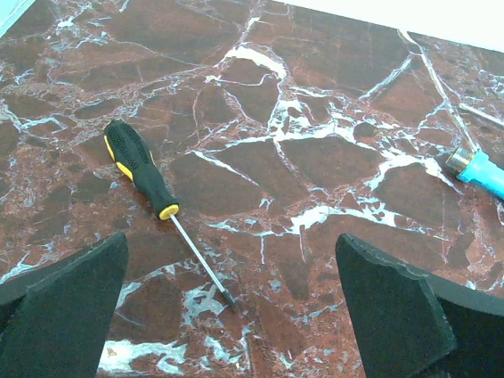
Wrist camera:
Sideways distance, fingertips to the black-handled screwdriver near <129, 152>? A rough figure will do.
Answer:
0.06 m to the left
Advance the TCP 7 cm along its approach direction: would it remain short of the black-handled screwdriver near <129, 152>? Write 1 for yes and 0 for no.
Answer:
1
